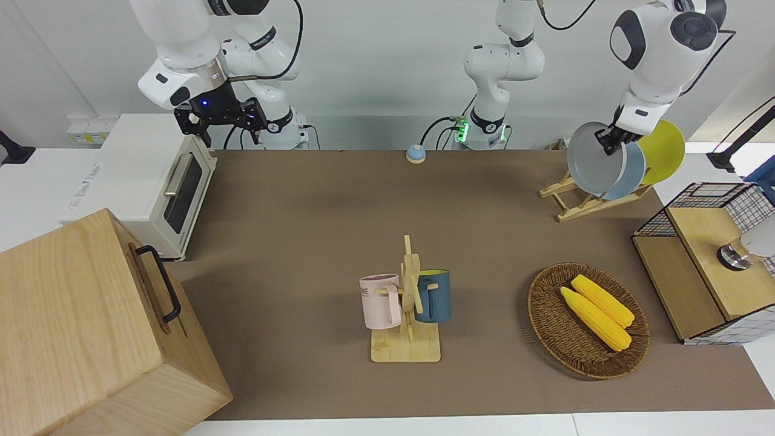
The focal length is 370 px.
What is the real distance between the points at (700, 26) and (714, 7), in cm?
10.8
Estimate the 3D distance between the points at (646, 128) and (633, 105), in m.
0.052
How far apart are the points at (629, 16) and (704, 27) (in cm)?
12.1
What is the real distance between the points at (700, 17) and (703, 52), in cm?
5.6
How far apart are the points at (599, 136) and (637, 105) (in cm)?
12.7
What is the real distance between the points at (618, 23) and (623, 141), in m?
0.280
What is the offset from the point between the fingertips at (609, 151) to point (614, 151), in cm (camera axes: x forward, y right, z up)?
-1.0, 0.6, -0.3
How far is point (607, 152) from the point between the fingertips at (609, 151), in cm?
2.0
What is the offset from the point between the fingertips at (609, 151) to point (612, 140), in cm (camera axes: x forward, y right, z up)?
-4.4, -1.9, 1.6
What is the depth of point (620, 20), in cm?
68.0
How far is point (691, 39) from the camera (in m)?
0.586
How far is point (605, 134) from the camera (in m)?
0.826
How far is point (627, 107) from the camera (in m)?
0.715
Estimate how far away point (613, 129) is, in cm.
81.0
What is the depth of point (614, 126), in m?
0.806
